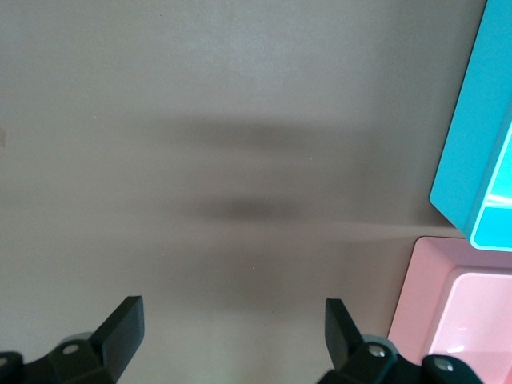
- Is the blue bin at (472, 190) left or right of the robot hand?
- right
- how far ahead along the gripper direction is the blue bin
- 16.2 cm
